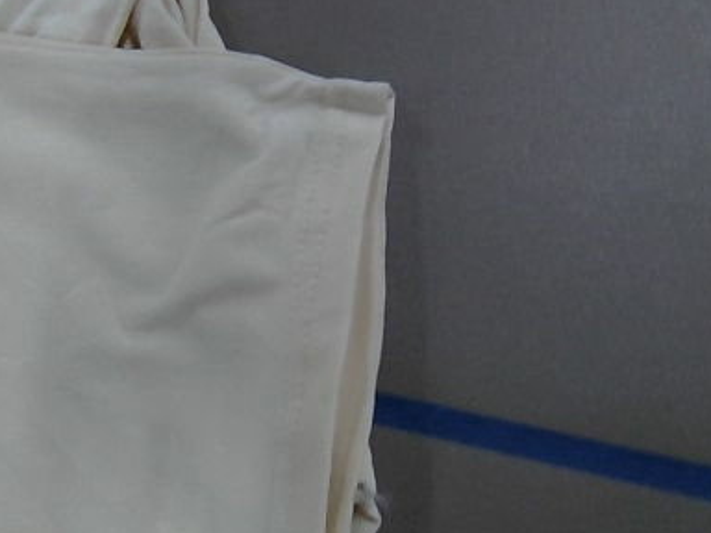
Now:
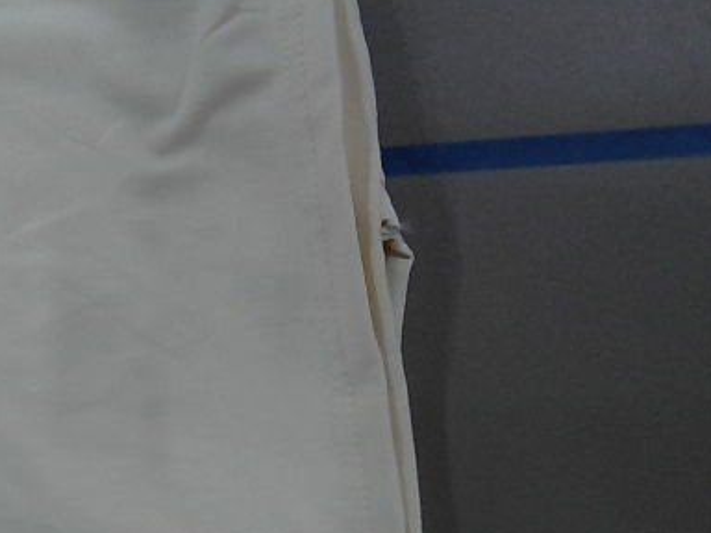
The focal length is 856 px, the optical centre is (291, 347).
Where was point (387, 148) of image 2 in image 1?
[383, 396]
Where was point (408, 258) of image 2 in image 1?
[375, 522]
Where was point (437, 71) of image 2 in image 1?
[450, 329]
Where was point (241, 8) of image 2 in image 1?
[260, 203]
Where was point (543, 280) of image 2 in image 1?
out of view
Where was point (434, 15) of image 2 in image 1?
[459, 271]
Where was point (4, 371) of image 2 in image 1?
out of view
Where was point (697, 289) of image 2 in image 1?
out of view
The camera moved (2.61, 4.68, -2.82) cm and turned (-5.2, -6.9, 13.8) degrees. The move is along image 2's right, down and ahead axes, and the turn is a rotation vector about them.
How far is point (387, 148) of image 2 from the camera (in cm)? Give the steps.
Match in image 1: (383, 396)
Lens distortion: small
Without the rotation = (383, 396) rotated by (5.2, 6.9, -13.8) degrees = (488, 283)
Shift in y = 283 − 148 = 135 px
Pixels from centre = 283 − 347 = -64 px
Depth = (focal length × move down − pixels from centre × move ahead) / shift = (856 × 4.68 − (-64) × (-2.82)) / 135 = (4006.08 − 180.48) / 135 = 3825.6 / 135 = 28.3 cm
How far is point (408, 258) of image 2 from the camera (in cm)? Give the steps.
Match in image 1: (375, 522)
Lens distortion: small
Without the rotation = (375, 522) rotated by (5.2, 6.9, -13.8) degrees = (509, 408)
Shift in y = 408 − 258 = 150 px
Pixels from centre = 408 − 347 = 61 px
Depth = (focal length × move down − pixels from centre × move ahead) / shift = (856 × 4.68 − 61 × (-2.82)) / 150 = (4006.08 − (-172.02)) / 150 = 4178.1 / 150 = 27.9 cm
